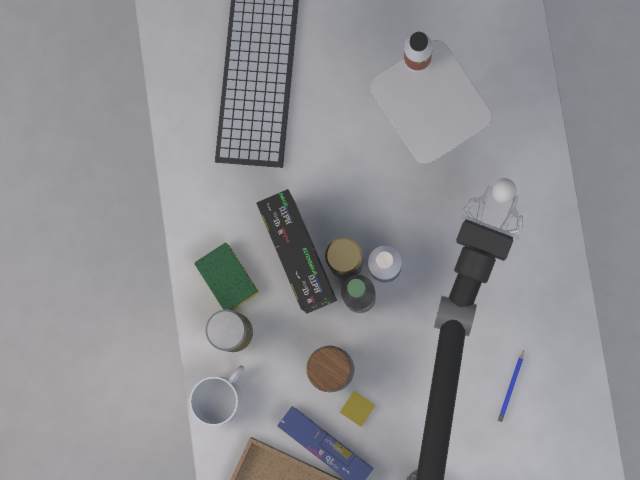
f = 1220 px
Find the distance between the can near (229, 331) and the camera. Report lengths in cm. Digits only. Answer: 218
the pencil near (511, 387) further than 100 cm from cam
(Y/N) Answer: Y
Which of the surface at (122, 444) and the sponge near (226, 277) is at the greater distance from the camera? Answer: surface at (122, 444)
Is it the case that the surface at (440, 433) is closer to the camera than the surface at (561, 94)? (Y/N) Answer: Y
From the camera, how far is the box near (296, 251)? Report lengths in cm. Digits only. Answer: 215
